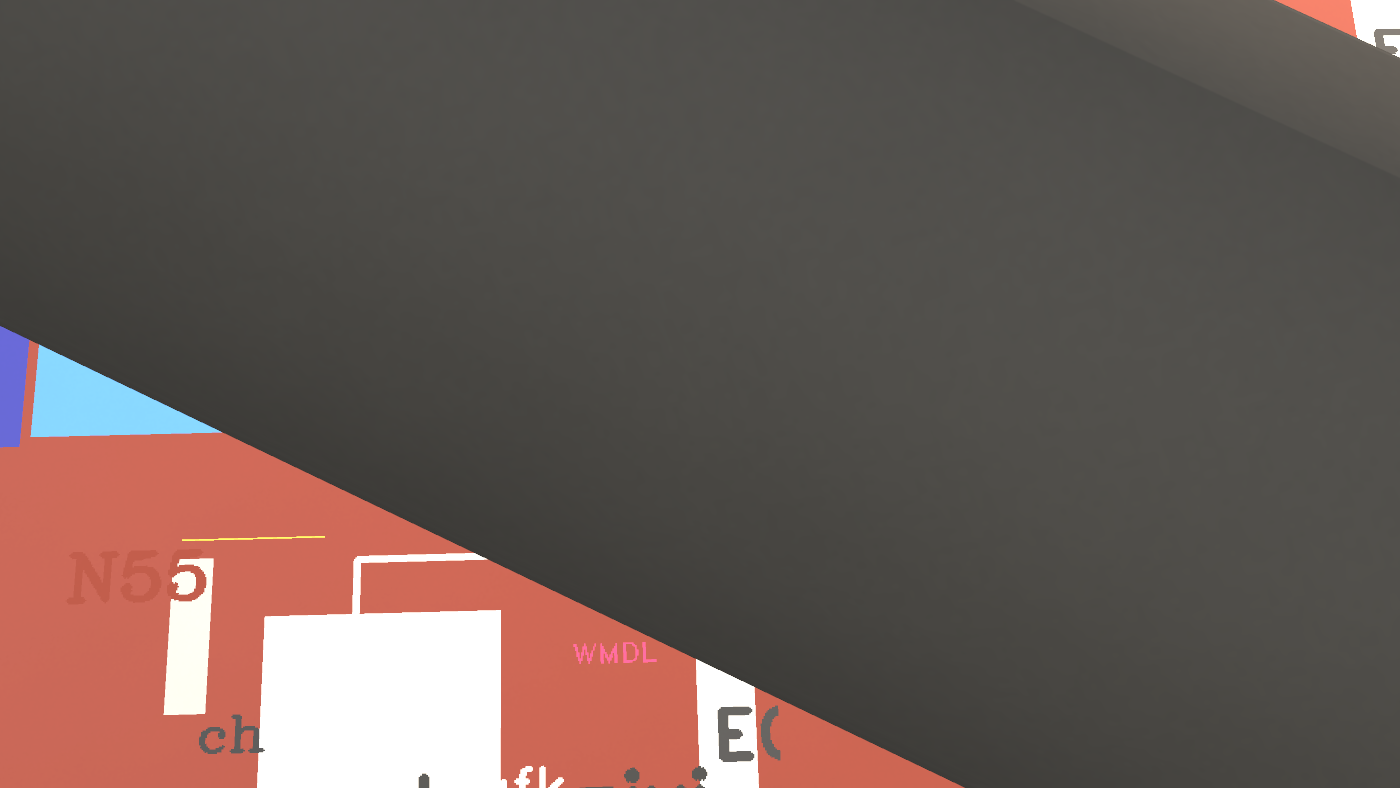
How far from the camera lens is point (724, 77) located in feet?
0.380

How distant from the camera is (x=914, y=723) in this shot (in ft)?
0.419

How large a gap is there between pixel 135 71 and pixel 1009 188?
45mm

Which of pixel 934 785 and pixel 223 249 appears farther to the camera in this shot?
pixel 934 785

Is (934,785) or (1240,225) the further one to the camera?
(934,785)

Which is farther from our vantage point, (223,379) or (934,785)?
(934,785)

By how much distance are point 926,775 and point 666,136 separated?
371 mm

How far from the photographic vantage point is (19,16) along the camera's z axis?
0.119 m

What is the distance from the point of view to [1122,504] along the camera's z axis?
11.5cm

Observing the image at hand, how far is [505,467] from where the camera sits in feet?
0.408

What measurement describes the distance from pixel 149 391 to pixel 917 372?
0.050 meters

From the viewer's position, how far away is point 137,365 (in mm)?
131

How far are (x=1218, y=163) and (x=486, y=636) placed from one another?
1.239 ft

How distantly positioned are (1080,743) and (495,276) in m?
0.039

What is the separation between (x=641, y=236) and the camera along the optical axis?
116mm

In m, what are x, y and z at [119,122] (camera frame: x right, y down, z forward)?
(-0.030, -0.014, 0.120)

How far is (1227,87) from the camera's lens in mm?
119

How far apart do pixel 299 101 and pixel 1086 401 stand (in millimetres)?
42

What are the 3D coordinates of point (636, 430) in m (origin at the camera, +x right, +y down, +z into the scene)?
(-0.003, 0.002, 0.120)

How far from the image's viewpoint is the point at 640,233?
0.381 ft

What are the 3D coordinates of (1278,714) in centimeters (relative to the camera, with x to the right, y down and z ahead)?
(2.9, 1.6, 11.8)
